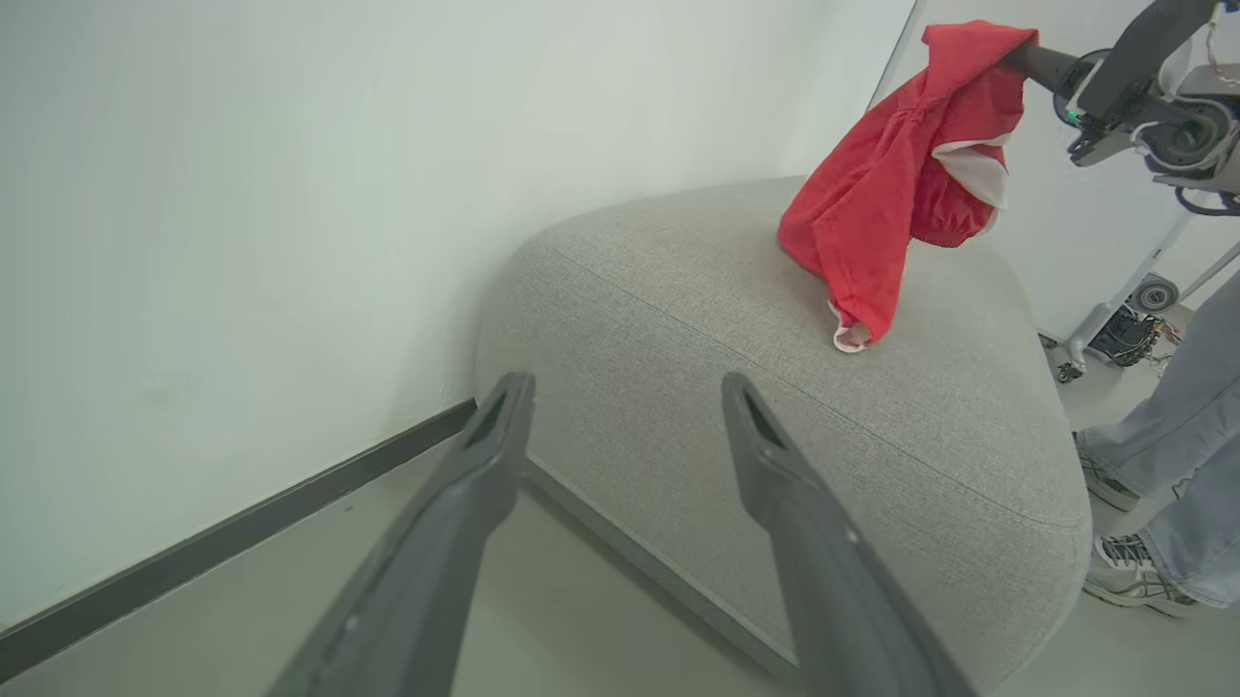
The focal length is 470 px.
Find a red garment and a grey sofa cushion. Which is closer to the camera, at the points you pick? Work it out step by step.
Red garment: pixel (911, 180), depth ≈ 36.6 cm
Grey sofa cushion: pixel (656, 296), depth ≈ 40.4 cm
Comparison: 36.6 < 40.4
Closer: red garment
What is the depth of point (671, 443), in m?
0.398
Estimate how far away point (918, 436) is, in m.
0.338
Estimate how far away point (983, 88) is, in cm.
34.4
